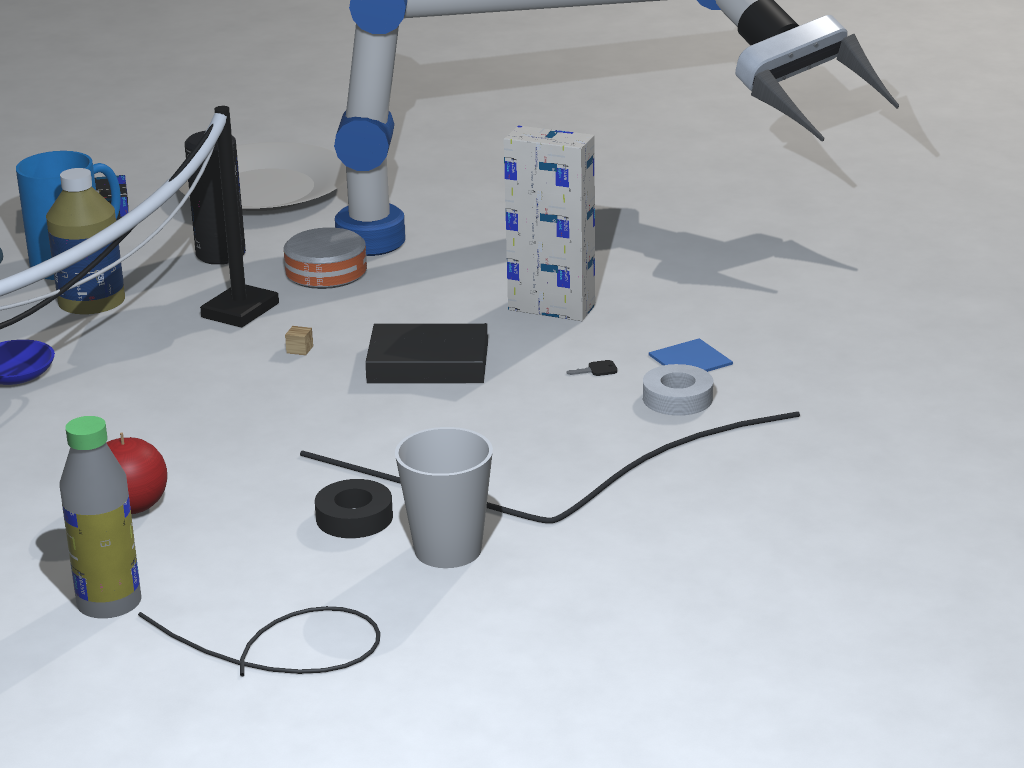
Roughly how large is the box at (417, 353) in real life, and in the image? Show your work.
True size ≈ 11.2 cm
Opposite edges: (367, 353), (486, 353)
Apparent size = 486 − 367 = 119 px
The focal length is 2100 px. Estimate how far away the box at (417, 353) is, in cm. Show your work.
Distance from the camera = focal length × true size / apparent size = 2100 × 11.2 / 119 = 197.6 cm
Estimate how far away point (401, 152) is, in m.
2.487
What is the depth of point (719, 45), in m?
2.803
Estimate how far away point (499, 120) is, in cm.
257.3
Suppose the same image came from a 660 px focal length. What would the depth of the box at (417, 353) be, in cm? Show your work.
Distance from the camera = focal length × true size / apparent size = 660 × 11.2 / 119 = 62.1 cm
